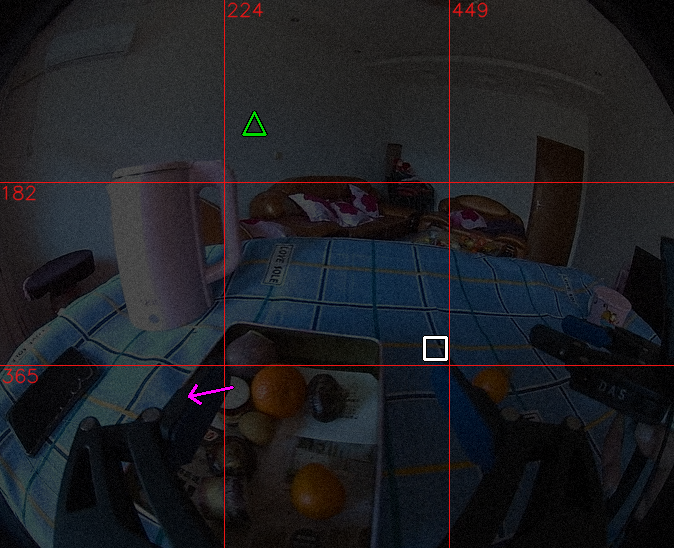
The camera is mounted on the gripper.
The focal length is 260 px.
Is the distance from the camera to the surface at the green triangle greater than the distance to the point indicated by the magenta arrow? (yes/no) Yes
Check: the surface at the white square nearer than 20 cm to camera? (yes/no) No
